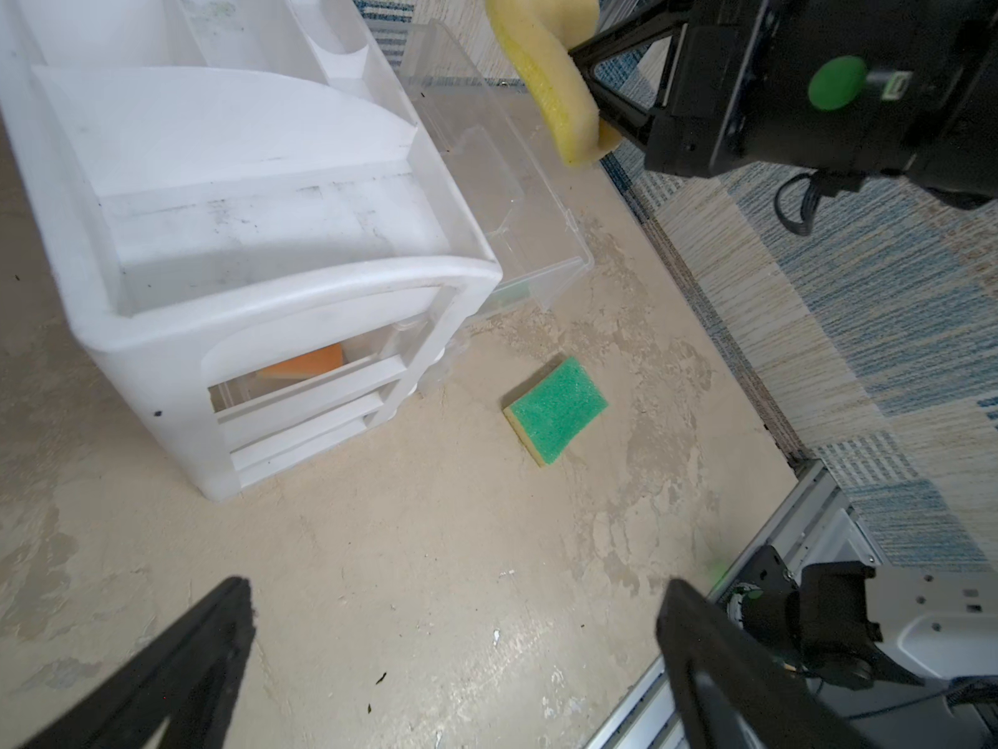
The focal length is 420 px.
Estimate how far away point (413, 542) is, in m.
0.372
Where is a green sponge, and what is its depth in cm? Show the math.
Position in the image: (559, 409)
Opposite edges: (536, 385), (575, 435)
Apparent size = √((575 - 536)² + (435 - 385)²) = 63 px
Actual size ≈ 6.6 cm
Depth = focal length × actual size / apparent size = 420 × 6.6 / 63 = 44.0 cm
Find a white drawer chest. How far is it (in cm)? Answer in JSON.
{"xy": [244, 214], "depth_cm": 19.4}
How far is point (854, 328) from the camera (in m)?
0.566
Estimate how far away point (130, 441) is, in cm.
32.1
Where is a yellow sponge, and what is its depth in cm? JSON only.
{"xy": [549, 70], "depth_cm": 21.2}
